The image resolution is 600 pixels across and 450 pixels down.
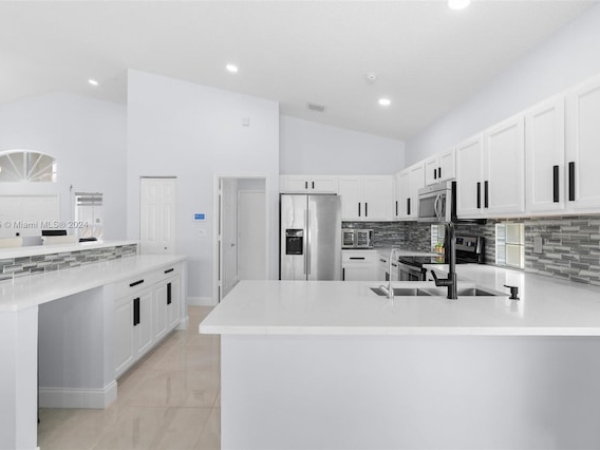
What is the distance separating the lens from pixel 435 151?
4.66 meters

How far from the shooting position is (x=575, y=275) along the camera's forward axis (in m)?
2.31

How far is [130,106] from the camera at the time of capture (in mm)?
5219

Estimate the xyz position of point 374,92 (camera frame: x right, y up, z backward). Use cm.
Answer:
(92, 165, -415)

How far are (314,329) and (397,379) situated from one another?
531mm

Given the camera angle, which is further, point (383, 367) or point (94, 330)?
point (94, 330)

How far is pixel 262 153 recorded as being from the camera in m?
5.39

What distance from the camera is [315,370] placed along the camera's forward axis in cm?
154

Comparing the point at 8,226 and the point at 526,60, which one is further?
the point at 8,226

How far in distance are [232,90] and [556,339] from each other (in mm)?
5098

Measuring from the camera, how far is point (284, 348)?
1.54 meters

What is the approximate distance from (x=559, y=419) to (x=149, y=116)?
228 inches

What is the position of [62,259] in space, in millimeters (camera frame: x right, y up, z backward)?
(-2091, -302, -2861)

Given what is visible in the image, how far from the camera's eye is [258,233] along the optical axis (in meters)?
6.74

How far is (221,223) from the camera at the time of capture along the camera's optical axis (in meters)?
5.42

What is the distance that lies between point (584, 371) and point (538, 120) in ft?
4.68

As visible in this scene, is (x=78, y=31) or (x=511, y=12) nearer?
(x=511, y=12)

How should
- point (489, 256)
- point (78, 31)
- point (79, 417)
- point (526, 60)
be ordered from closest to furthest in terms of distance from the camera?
point (79, 417)
point (526, 60)
point (489, 256)
point (78, 31)

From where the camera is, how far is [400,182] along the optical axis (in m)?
5.04

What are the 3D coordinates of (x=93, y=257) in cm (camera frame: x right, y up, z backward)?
(-213, -33, -336)

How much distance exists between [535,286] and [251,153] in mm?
4235

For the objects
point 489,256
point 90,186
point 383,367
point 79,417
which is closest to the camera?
point 383,367

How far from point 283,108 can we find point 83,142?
418 cm
